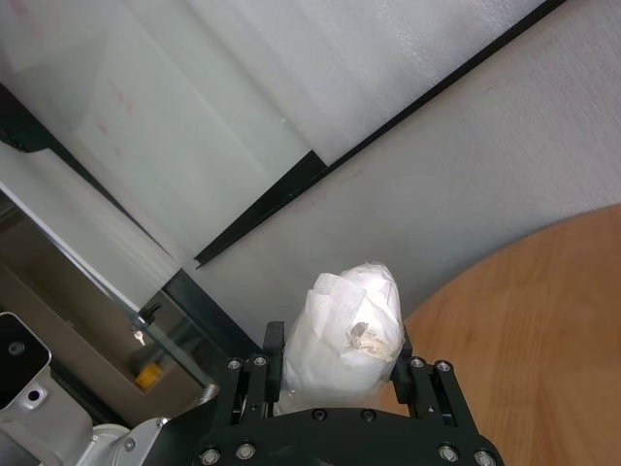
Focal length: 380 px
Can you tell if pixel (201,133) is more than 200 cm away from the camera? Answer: No.
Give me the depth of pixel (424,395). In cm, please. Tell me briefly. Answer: Pixel (424,395) lies at roughly 12.8 cm from the camera.
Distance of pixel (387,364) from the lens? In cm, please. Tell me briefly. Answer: From the viewpoint of this photo, pixel (387,364) is 14.0 cm away.
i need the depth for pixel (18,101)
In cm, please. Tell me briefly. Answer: From the lens, pixel (18,101) is about 214.8 cm away.
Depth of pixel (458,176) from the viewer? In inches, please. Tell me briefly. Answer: From the lens, pixel (458,176) is about 22.6 in away.
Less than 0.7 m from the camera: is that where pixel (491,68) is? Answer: Yes.
